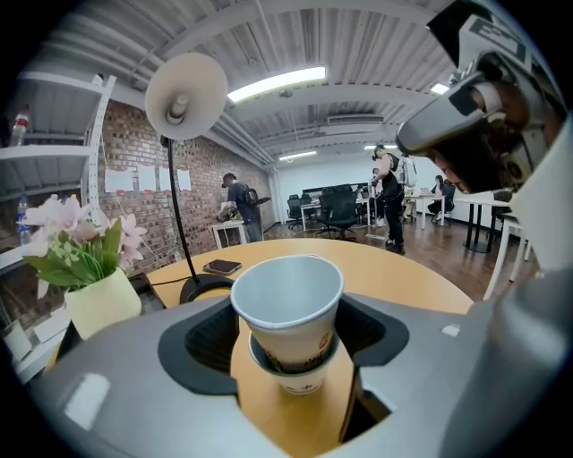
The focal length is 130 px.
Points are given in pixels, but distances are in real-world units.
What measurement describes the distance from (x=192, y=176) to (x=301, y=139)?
2.896m

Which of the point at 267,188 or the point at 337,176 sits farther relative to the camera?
the point at 267,188

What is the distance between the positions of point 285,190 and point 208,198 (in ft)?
11.503

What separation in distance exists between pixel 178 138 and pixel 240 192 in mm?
1716

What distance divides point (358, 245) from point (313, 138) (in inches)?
146.17

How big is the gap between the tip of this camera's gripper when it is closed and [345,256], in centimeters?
35.2

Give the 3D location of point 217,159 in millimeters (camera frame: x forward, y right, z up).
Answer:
(2240, -1280, 1310)

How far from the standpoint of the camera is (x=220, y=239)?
215.2cm

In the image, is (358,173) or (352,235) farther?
(358,173)

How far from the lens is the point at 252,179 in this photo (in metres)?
3.846

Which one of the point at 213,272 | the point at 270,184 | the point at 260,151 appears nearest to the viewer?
the point at 213,272

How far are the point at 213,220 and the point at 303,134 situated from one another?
3080mm

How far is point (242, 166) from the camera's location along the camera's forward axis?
3.224 m

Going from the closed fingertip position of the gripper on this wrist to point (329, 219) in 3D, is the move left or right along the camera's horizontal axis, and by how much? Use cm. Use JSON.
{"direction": "right", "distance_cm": 85.3}

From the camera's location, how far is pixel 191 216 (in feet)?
5.357

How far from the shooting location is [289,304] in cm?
11.6

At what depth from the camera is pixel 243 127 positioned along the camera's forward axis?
2658 millimetres

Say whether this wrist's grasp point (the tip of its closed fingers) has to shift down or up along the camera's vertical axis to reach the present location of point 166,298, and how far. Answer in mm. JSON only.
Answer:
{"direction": "down", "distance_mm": 133}

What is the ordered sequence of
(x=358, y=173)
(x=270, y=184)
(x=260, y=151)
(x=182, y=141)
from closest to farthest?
1. (x=182, y=141)
2. (x=260, y=151)
3. (x=358, y=173)
4. (x=270, y=184)

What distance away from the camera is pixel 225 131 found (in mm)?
2132

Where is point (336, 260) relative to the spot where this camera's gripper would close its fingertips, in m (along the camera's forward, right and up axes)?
(0.277, 0.147, -0.044)

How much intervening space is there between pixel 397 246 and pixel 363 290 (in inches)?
90.00

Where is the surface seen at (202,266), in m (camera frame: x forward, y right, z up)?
(0.471, -0.320, -0.147)

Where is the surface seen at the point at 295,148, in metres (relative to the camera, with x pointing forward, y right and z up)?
(4.278, 0.388, 2.774)

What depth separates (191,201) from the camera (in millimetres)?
1642

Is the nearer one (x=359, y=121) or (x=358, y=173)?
(x=359, y=121)

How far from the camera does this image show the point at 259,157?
4023mm
